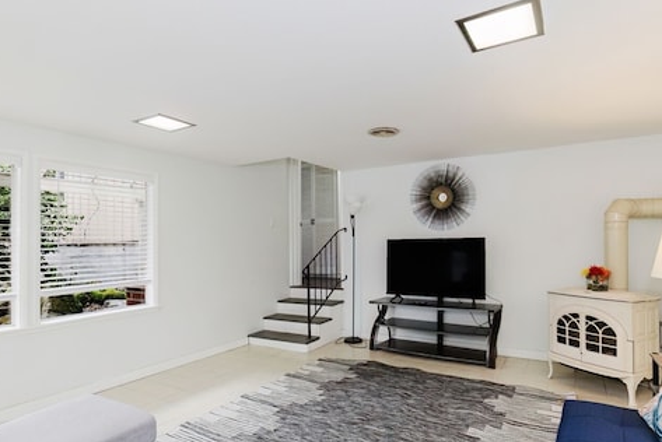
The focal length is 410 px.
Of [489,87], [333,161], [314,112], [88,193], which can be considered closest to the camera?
[489,87]

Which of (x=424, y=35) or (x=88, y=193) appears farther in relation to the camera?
(x=88, y=193)

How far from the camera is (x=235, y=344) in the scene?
517 cm

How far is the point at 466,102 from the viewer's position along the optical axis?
9.59 ft

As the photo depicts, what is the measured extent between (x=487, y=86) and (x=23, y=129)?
3.52 meters

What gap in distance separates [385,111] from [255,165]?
114 inches

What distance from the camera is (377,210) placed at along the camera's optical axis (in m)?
5.40

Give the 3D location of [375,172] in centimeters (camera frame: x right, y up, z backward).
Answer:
(60, 63, -542)

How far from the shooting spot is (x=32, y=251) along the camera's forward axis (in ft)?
11.2

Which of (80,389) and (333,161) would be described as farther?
(333,161)

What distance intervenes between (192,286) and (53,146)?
1902 mm

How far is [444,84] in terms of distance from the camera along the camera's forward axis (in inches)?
102

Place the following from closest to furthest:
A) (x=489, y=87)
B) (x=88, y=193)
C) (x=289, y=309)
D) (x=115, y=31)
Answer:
(x=115, y=31) → (x=489, y=87) → (x=88, y=193) → (x=289, y=309)

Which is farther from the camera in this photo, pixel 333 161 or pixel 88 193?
pixel 333 161

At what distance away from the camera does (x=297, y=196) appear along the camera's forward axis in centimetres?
677

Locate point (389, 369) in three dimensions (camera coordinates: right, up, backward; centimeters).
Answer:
(60, -151, -414)

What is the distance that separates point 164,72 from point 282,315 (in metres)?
3.97

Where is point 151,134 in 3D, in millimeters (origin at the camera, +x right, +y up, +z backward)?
(-1564, 751, -3728)

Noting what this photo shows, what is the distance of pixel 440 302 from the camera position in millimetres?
4595

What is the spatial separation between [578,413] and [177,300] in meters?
3.82

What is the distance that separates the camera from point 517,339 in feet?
14.7

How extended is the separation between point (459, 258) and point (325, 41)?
3.17 meters

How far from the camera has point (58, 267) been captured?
3.61 meters
